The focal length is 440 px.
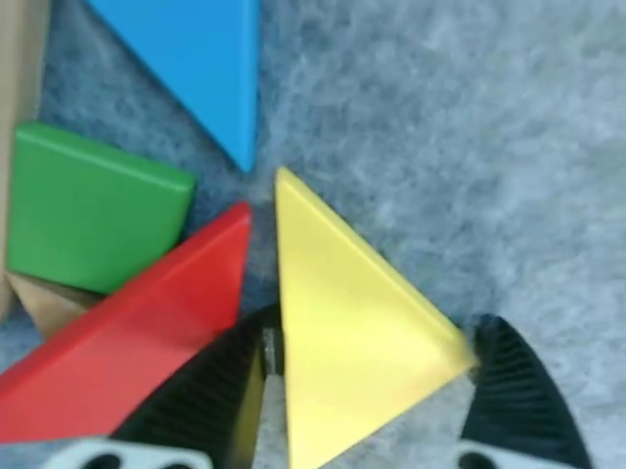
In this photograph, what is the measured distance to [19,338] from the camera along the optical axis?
0.398 feet

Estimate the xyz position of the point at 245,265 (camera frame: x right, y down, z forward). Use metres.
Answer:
(-0.019, 0.007, 0.107)

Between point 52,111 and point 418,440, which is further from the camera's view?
point 418,440

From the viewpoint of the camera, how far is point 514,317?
0.359 feet

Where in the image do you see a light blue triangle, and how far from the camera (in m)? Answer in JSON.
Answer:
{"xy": [197, 60], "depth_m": 0.079}

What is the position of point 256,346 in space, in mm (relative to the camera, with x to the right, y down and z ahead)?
(-16, 26, 103)

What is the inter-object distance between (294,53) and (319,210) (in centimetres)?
3.1

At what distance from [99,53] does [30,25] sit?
12 millimetres

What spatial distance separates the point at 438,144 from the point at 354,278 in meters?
0.034

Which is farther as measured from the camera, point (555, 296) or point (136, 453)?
point (555, 296)

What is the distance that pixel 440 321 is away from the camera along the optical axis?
0.349ft

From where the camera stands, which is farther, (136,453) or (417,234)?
(417,234)

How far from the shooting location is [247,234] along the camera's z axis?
0.321 ft

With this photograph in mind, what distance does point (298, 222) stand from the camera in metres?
0.095

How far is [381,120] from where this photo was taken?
89 mm

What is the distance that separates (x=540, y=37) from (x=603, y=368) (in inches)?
3.38

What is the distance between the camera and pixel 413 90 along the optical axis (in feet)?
0.281

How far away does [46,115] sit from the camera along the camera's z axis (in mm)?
92
